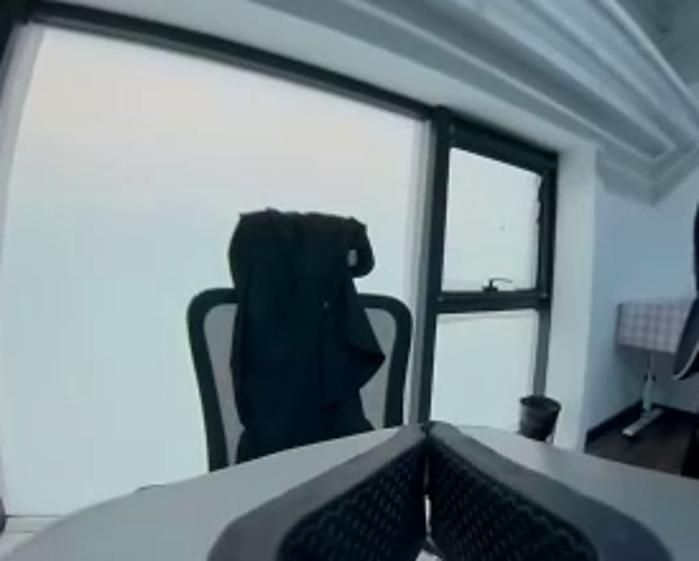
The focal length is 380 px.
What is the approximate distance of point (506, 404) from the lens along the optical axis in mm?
1959

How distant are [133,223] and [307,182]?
0.624 meters

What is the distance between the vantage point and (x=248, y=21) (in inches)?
41.84

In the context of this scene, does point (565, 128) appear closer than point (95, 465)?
No

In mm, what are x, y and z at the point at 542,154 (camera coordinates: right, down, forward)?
(1073, -701, 1910)

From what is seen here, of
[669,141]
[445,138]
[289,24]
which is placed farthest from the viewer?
[669,141]

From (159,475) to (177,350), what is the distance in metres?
0.456

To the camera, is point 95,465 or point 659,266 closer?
point 95,465

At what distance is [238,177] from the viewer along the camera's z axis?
1.324 meters

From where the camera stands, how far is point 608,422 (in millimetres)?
1953

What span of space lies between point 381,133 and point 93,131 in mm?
1083

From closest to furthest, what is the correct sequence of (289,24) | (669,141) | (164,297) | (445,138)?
(289,24)
(164,297)
(445,138)
(669,141)

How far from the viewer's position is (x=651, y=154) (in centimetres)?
204.1

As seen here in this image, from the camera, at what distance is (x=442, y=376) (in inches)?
68.52

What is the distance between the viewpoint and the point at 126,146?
1159mm

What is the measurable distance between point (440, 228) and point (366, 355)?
0.908 m

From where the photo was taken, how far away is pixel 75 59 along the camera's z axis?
1046 mm

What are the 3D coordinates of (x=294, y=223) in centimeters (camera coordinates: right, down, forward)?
(-14.2, -14.5, 98.1)

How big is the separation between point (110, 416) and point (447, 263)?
4.744 ft

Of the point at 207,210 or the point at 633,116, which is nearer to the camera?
the point at 207,210

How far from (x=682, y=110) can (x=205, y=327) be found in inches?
95.49

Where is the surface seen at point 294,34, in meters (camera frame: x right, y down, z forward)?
(-0.202, -0.800, 1.121)

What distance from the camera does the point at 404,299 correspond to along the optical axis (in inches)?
64.62
